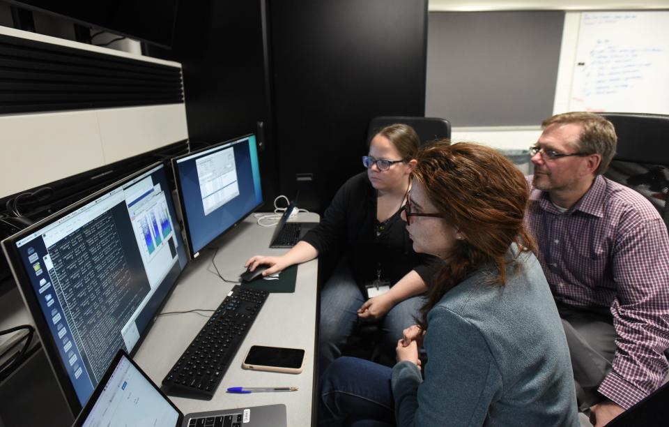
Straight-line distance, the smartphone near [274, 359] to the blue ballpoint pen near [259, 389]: three inches.
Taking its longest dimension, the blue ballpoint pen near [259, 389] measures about six inches.
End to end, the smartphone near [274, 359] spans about five inches.
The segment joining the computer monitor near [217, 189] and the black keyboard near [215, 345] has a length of twenty-four inches.
